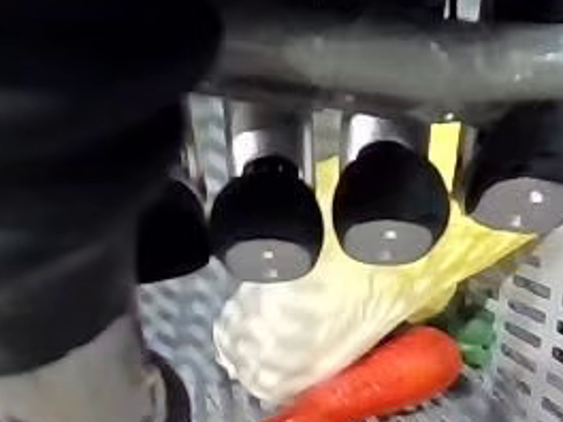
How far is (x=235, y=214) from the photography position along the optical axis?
0.11 meters

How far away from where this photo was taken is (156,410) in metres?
0.09

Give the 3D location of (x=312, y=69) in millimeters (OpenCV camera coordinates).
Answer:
(4, -19, 88)

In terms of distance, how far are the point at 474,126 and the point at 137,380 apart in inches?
2.42

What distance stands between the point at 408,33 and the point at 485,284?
0.987ft

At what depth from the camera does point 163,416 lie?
0.320 ft

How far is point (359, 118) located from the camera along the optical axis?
0.11 metres

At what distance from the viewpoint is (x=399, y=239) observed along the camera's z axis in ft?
0.36

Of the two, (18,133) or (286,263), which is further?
(286,263)

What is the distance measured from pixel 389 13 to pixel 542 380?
278 mm

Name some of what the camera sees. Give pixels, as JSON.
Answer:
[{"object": "pale yellow corn cob", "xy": [308, 325]}, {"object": "orange carrot", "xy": [357, 388]}]

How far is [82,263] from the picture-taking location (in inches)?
2.51

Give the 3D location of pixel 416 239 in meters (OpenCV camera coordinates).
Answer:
(0.023, 0.005, 0.109)

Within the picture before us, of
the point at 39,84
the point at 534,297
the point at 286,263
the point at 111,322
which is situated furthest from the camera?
the point at 534,297

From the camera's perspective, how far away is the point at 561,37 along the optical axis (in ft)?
0.29

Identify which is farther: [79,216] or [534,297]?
[534,297]

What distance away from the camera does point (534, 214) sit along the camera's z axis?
0.10 m

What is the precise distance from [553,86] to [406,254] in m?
0.04
